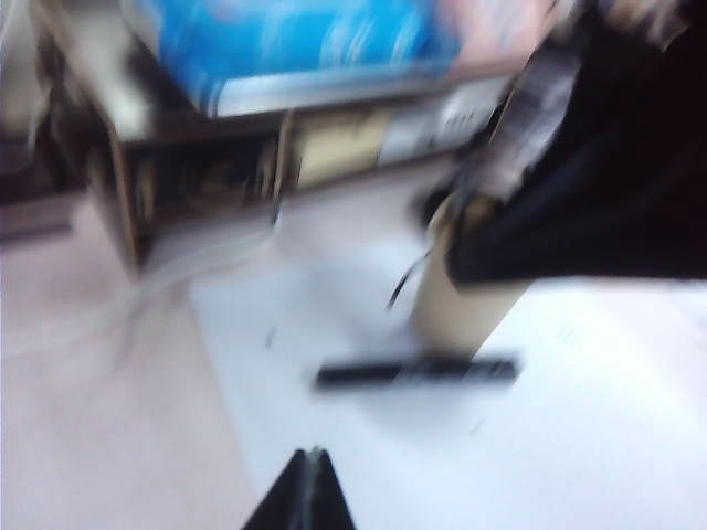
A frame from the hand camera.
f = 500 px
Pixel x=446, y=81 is 11.8 centimetres above the work surface.
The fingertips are 18.8 centimetres off the work surface.
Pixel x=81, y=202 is 0.0 centimetres above the work surface.
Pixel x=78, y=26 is 11.6 centimetres above the work surface.
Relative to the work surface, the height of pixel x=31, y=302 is 0.0 centimetres.
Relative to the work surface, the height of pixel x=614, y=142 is 21.7 centimetres.
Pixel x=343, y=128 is 8.5 centimetres above the work surface.
